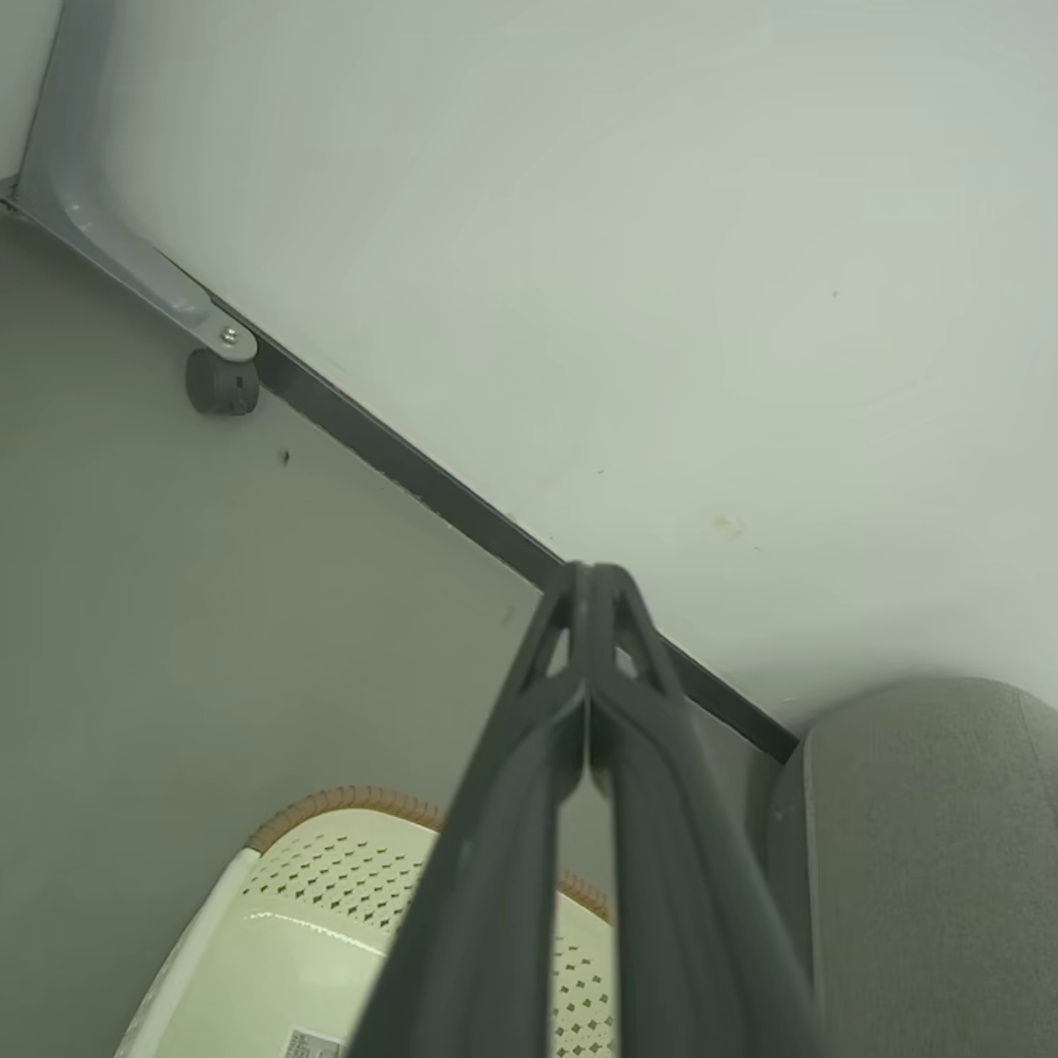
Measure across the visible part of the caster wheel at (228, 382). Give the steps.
Actual size ~ 6.0 cm
Edges: (185, 382), (259, 382)
Size in pixels = 259 - 185 = 74 px
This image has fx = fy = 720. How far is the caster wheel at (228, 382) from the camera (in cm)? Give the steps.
Depth = focal length * actual size / size in pixels = 720 * 6.0 / 74 = 58.4 cm
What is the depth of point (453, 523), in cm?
73.6
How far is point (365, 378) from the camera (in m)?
0.65
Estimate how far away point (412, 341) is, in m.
0.62
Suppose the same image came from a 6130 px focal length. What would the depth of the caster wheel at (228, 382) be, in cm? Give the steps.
Depth = focal length * actual size / size in pixels = 6130 * 6.0 / 74 = 497.0 cm
